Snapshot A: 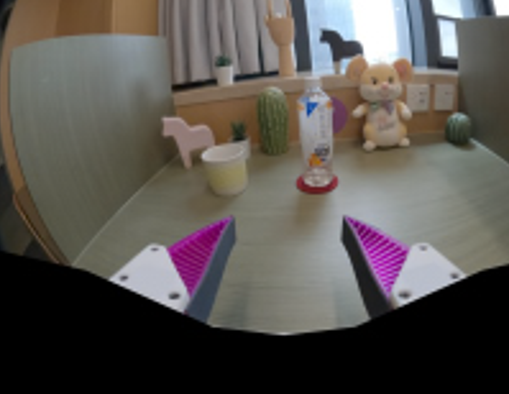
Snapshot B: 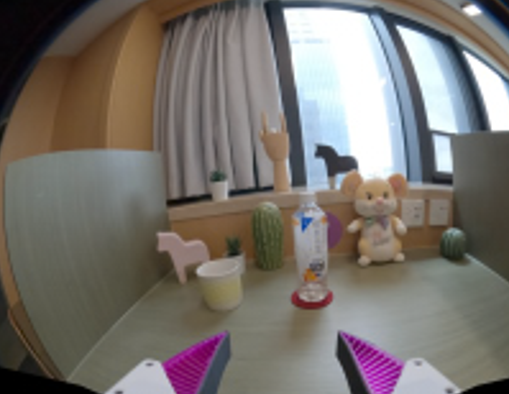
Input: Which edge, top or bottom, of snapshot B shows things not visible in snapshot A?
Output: Top
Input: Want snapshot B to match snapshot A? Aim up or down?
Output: Down
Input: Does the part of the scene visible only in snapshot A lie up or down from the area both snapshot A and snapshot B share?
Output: Down
